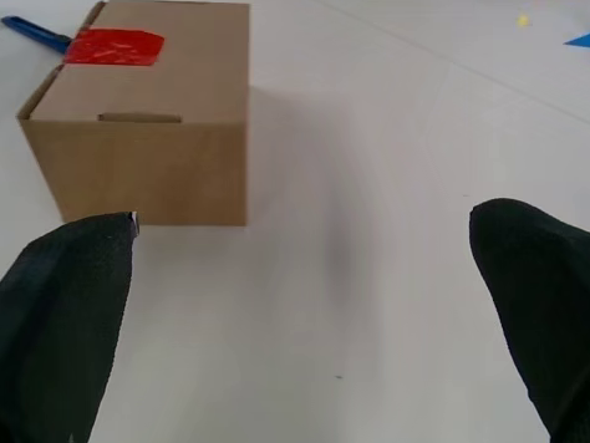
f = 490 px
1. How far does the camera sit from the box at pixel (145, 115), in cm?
18 cm.
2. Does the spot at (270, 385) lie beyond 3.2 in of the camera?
Yes.
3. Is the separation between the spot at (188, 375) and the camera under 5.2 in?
No.
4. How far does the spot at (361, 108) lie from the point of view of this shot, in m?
0.32 m.
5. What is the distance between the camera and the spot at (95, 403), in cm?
8 cm.
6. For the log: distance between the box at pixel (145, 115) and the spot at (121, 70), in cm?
4 cm.
